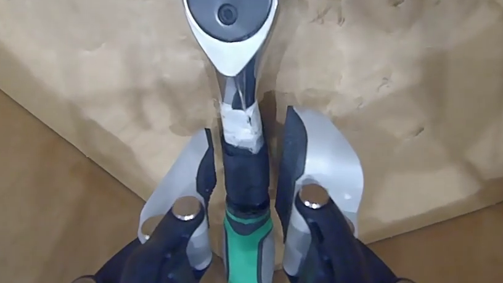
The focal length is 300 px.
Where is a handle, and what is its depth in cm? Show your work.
Location: (248, 243)
Endpoints: (224, 253), (274, 253)
Size in the image = 274 - 224 = 50 px
Actual size: about 2.4 cm
Distance from the camera = focal length * actual size / size in the image = 300 * 2.4 / 50 = 14.4 cm
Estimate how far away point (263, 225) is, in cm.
13.9
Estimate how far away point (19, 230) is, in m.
0.15
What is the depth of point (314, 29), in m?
0.11
